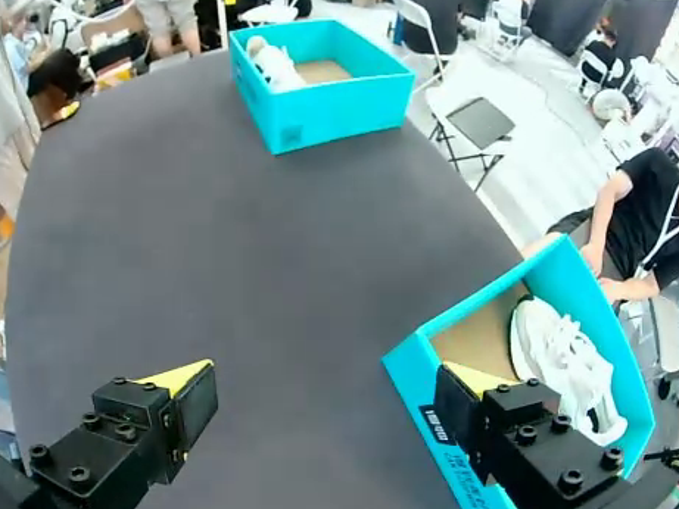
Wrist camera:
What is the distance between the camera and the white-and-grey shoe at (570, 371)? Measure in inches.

12.2 in.

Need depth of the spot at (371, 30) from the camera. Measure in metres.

2.842 m.

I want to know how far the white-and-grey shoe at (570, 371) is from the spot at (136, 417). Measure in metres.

0.457 m.

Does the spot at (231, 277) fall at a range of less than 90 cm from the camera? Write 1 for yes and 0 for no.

1

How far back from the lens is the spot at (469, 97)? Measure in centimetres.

143.7 cm.

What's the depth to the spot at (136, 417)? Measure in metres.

0.061 m.

